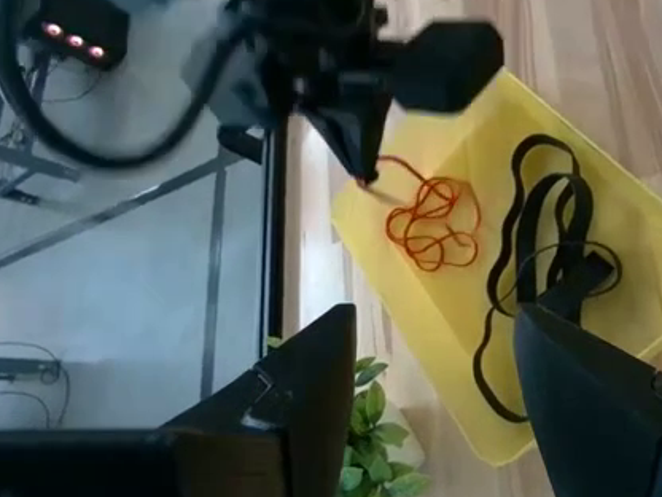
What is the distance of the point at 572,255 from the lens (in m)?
0.344

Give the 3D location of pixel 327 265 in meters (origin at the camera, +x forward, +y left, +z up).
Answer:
(0.533, 0.002, -0.017)

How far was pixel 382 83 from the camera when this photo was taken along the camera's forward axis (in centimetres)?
24.7

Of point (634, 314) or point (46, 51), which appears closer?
point (634, 314)

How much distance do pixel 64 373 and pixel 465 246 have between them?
9.693 ft

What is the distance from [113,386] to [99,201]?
1103 millimetres

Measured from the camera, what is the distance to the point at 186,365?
2.194m

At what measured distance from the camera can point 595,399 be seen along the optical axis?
0.068m

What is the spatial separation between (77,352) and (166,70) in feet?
5.107

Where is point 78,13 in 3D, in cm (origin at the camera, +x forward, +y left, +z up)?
(324.7, 148.8, 140.1)

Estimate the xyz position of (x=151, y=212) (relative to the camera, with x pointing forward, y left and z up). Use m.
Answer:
(2.664, 0.869, 0.177)

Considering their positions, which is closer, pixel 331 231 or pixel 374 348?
pixel 374 348

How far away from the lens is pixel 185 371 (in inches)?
86.38

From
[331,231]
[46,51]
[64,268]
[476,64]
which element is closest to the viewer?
[476,64]

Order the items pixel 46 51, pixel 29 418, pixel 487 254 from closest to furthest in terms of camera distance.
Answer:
pixel 487 254, pixel 29 418, pixel 46 51

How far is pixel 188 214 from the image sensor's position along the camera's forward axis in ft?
8.017

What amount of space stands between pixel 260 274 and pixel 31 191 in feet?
12.515

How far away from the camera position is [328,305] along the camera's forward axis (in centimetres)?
51.9

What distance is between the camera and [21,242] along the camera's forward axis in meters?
3.727

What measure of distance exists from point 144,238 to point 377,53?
2.592m

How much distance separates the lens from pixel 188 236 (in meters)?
2.399

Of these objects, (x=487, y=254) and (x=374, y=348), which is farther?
(x=374, y=348)

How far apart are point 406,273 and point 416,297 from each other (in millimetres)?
25
